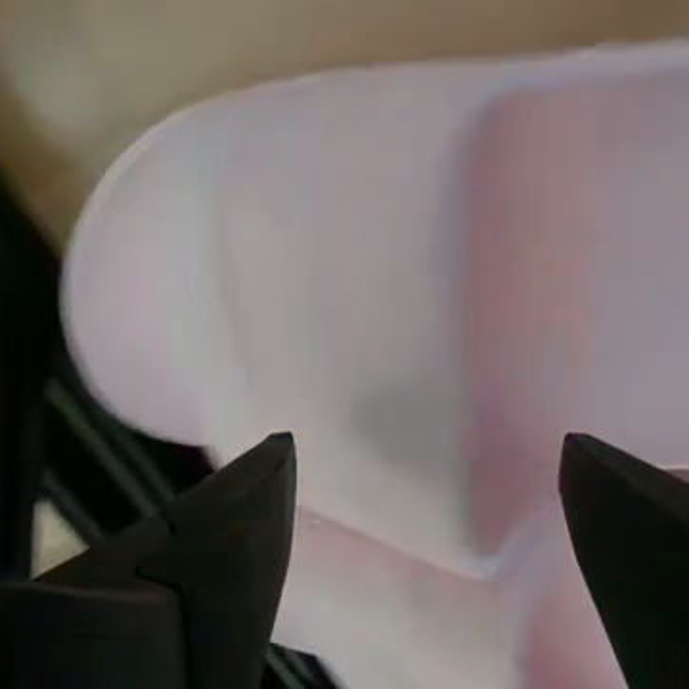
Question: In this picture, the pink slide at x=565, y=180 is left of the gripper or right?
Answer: right

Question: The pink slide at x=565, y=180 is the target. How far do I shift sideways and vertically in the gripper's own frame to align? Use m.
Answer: Shift 0.03 m to the right and 0.04 m up.

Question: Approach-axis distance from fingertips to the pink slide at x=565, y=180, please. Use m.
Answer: Estimated 0.03 m.

